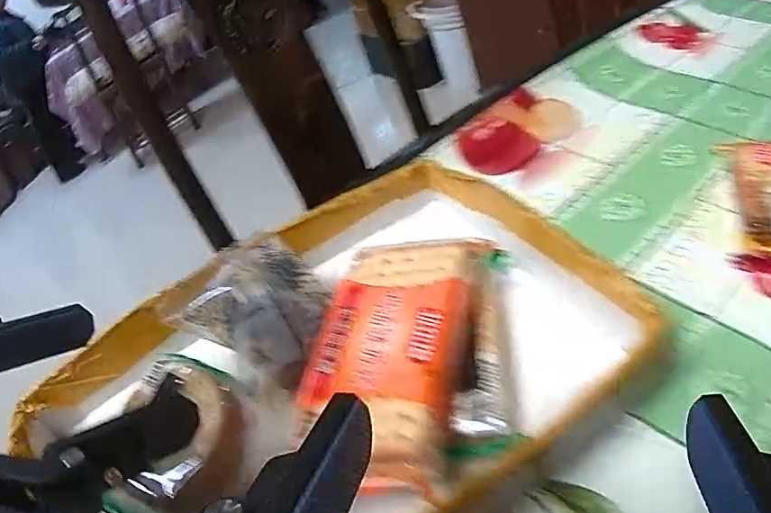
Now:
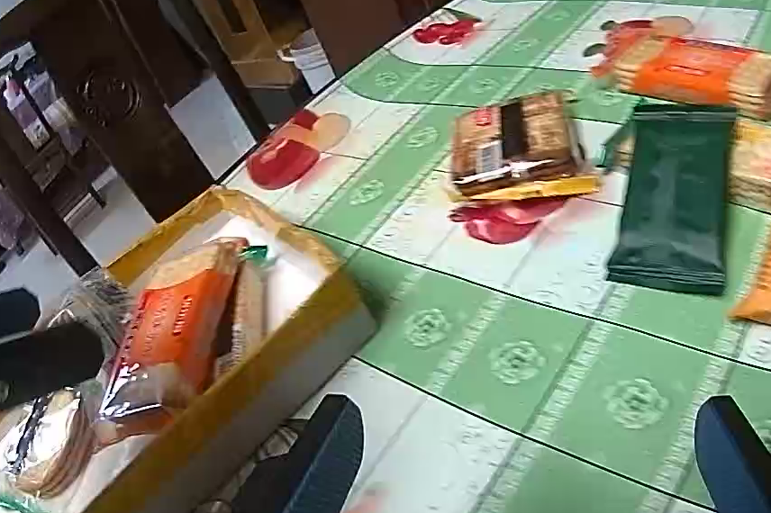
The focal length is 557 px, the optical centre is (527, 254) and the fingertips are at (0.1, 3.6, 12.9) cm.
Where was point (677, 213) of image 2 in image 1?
out of view
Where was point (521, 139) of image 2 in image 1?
out of view
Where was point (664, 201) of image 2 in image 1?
out of view
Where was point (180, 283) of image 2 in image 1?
[408, 286]
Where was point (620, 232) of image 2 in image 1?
out of view
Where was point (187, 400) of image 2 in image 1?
[441, 450]
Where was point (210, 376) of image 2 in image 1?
[451, 417]
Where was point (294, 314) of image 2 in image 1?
[614, 366]
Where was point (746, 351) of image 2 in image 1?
out of view
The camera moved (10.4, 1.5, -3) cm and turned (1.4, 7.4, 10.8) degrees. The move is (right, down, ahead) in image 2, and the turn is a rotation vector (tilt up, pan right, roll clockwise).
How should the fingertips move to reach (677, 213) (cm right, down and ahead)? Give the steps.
In image 1: out of view, so can't triangulate
Depth ~ 22.7 cm
Right of the camera ~ 6.3 cm
Down from the camera ~ -1.7 cm
From the fingertips = (right, down, depth) - fingertips = (6.3, -1.7, 22.7) - (0.1, 3.6, 12.9) = (6.2, -5.3, 9.8) cm
Would the fingertips close on that exact spot? no
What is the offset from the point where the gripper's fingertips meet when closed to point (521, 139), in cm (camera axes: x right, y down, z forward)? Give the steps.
In image 1: out of view, so can't triangulate
Depth ~ 29.2 cm
Right of the camera = (x - centre x) * depth / focal length = (521 - 527) * 29.2 / 557 = -0.3 cm
Down from the camera = (y - centre y) * depth / focal length = (139 - 254) * 29.2 / 557 = -6.0 cm
From the fingertips = (right, down, depth) - fingertips = (-0.3, -6.0, 29.2) - (0.1, 3.6, 12.9) = (-0.4, -9.6, 16.3) cm
Would the fingertips close on that exact spot? no
